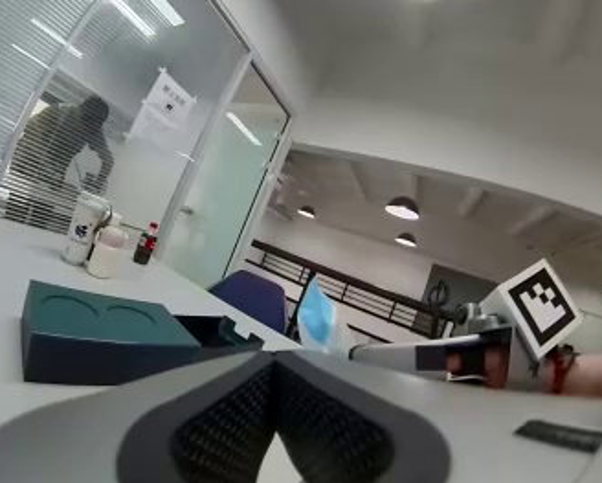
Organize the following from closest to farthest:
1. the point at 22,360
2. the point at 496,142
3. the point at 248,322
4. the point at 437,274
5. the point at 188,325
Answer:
the point at 22,360
the point at 188,325
the point at 248,322
the point at 496,142
the point at 437,274

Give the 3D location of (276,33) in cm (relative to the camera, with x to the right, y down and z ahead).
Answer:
(-17.4, -187.2, 208.9)

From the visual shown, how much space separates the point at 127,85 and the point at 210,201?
1113 millimetres

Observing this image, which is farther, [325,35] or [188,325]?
[325,35]

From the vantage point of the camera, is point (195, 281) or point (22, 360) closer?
point (22, 360)

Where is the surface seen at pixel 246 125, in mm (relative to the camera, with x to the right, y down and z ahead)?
(-458, -1015, 2245)

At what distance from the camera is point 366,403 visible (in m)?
0.073

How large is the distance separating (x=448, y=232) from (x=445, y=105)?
3.916 m

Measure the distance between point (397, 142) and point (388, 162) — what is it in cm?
21.5

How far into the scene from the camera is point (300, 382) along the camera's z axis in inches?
3.59

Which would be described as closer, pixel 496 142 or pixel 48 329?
pixel 48 329

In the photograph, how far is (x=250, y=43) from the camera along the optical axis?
183.6 centimetres

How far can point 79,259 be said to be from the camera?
58.4 cm

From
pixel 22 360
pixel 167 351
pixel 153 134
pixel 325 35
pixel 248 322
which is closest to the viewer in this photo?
pixel 22 360

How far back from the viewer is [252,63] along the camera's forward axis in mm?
2008

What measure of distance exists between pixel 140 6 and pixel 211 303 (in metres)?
1.579

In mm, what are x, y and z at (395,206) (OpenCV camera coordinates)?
(1396, -497, 4002)

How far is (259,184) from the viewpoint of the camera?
2.727 meters

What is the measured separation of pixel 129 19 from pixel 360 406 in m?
1.766

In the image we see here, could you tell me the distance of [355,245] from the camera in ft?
20.149

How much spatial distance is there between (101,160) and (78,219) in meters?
0.887

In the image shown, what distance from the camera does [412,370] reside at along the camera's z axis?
0.212 meters

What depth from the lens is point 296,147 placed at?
2970 millimetres
